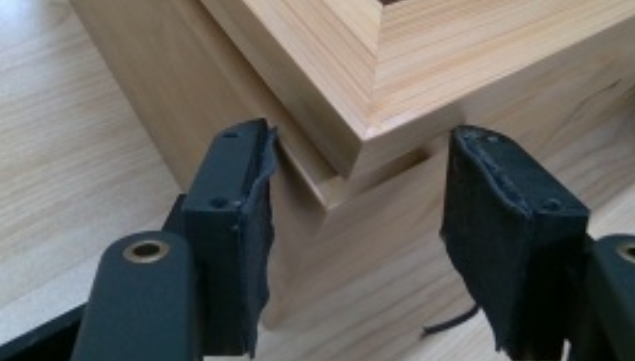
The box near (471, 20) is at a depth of 10 centimetres.
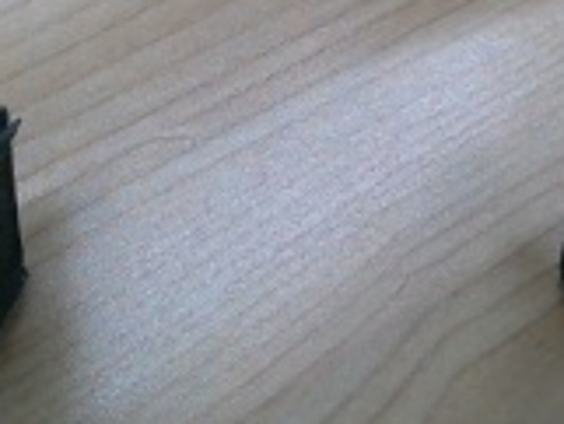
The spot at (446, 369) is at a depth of 10 centimetres.
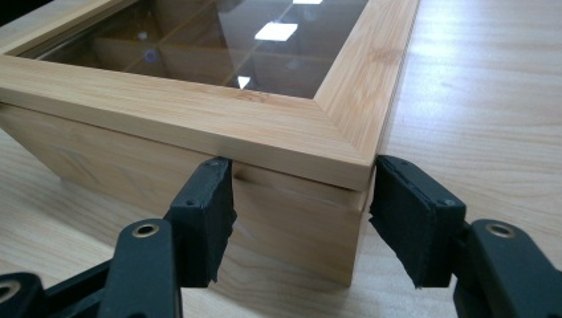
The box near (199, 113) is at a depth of 9 centimetres.
